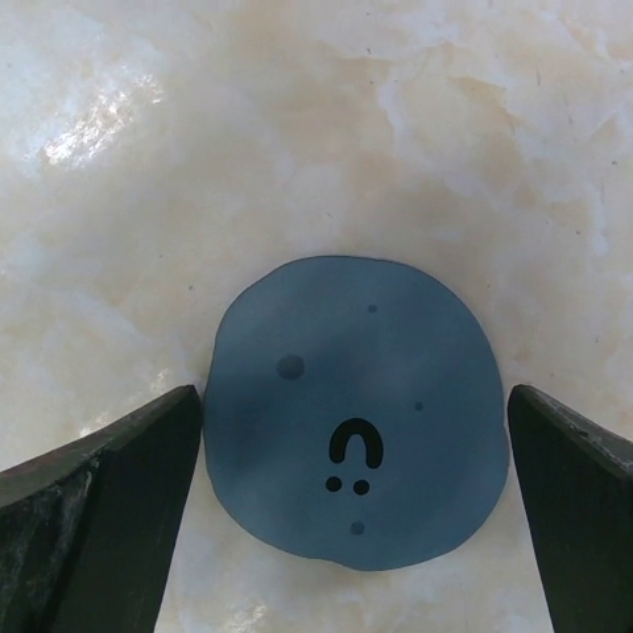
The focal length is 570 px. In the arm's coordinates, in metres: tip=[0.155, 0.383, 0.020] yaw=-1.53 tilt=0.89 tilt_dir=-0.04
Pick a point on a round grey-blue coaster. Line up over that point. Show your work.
Round grey-blue coaster: pixel (364, 331)
Where the gripper would land: (354, 398)
Error right in the image ≈ 0.003 m
Error up in the image ≈ 0.018 m
Image right, in the arm's axes = (cos(yaw), sin(yaw)) = (cos(-1.53), sin(-1.53)) = (0.041, -0.999)
Image up, in the arm's axes = (-sin(yaw), cos(yaw)) = (0.999, 0.041)
Move = error right × image right + error up × image up = 0.003 × (0.041, -0.999) + 0.018 × (0.999, 0.041) = (0.018, -0.002) m
Target = tip + move = (0.155, 0.383) + (0.018, -0.002) = (0.173, 0.381) m
Distance to move = √(0.018² + (-0.002)²) = 0.018 m
Already lined up (within 0.02 m)? 0.018 < 0.02, so yes
